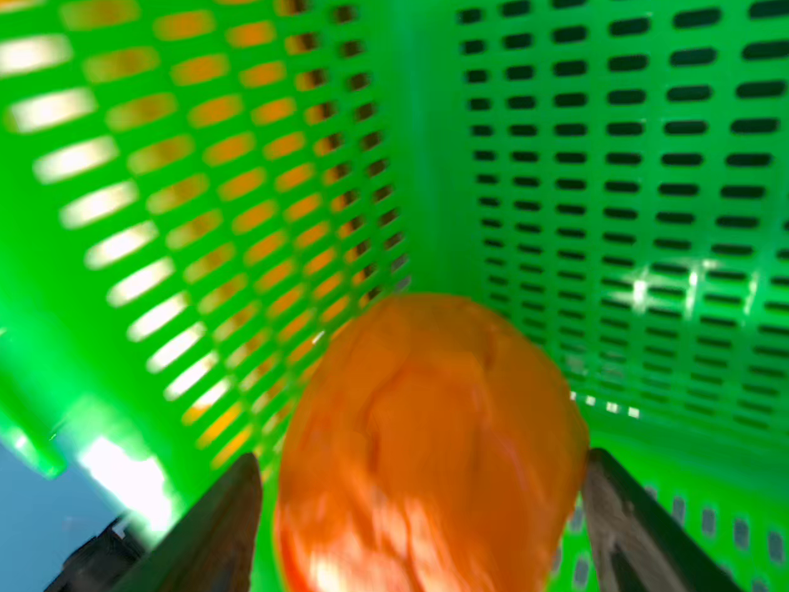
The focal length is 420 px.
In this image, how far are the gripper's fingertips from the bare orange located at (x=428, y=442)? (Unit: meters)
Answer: 0.011 m, roughly.
